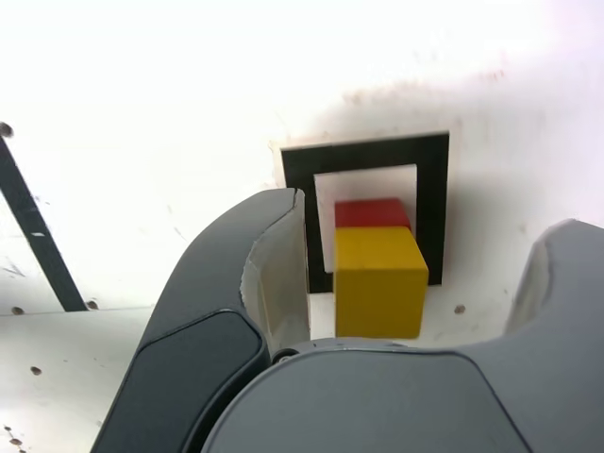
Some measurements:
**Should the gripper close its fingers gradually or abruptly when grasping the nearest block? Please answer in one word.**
Gradually

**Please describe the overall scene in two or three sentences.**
A grey gripper is open above a white, marked surface, with a yellow cube and a partly hidden red cube between its fingers. The cubes are located at a black square outline. A straight black strip runs along the surface at the left.

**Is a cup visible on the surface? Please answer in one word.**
No

**Tell me: pixel 576,163 or pixel 366,244, which is nearer the camera?**
Pixel 366,244.

**Does the yellow cube at 379,281 lie beyond 7 centimetres of the camera?**
Yes.

**Say the depth of the red cube at 373,213. Report lengths in centimetres.**
21.2 centimetres.

